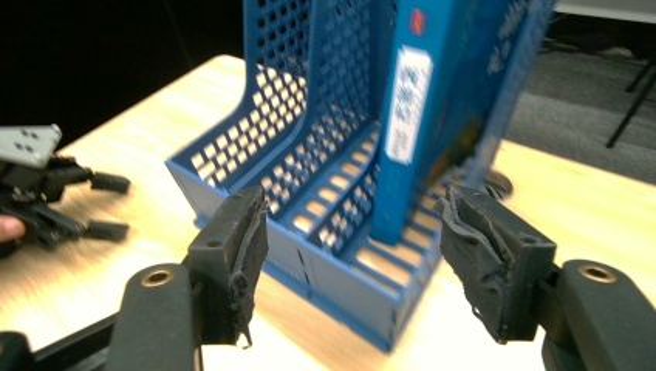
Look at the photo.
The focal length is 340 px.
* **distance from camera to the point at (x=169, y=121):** 0.53 metres.
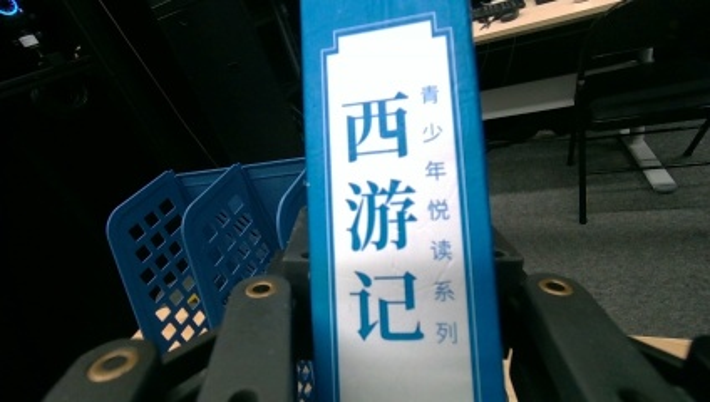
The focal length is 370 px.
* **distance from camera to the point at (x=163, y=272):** 0.33 metres.
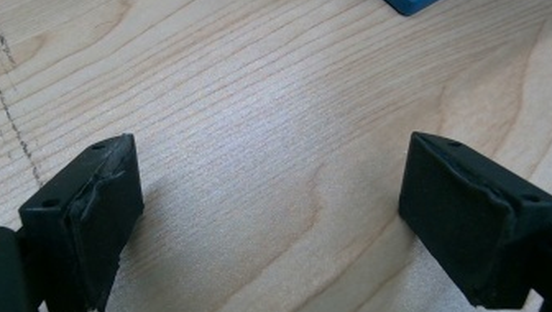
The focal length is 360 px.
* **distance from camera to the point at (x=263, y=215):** 0.10 metres.
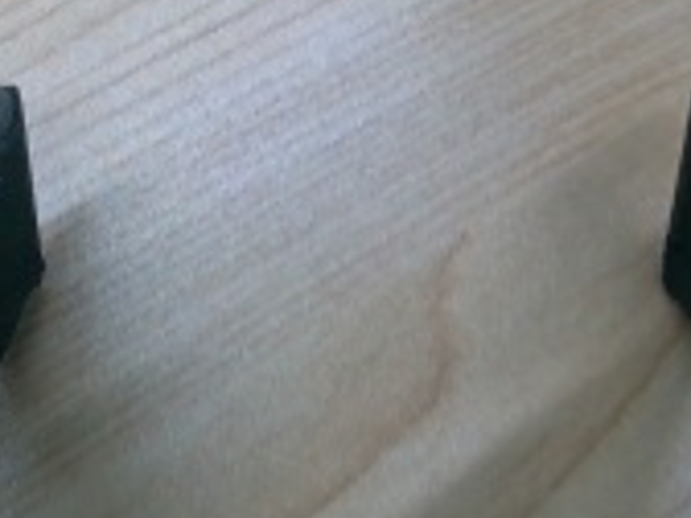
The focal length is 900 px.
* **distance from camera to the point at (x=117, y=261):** 0.11 metres.
